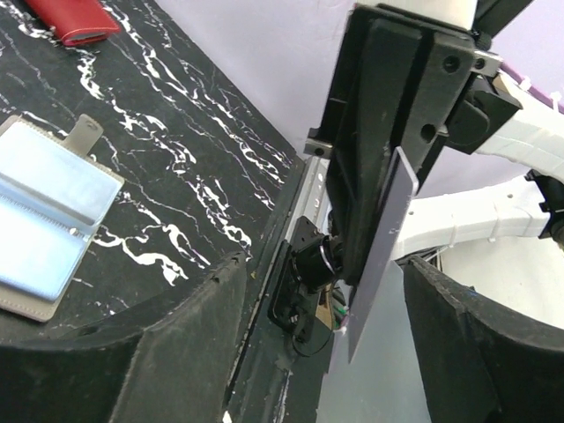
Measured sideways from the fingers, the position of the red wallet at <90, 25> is 26.2 cm left.
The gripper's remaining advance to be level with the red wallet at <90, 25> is 34.6 cm.
